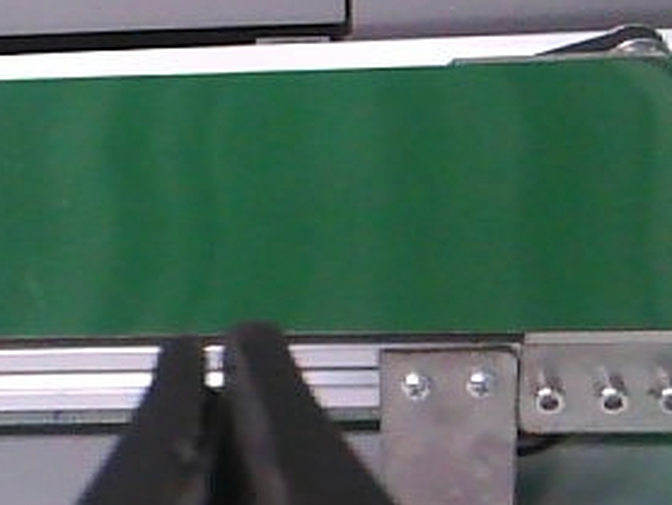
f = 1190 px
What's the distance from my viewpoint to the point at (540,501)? 35.6cm
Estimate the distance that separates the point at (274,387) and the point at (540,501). 26.8cm
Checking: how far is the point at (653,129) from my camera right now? 38.7cm
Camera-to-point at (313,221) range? 34.7cm
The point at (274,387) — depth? 10.1cm
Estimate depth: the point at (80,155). 37.8cm
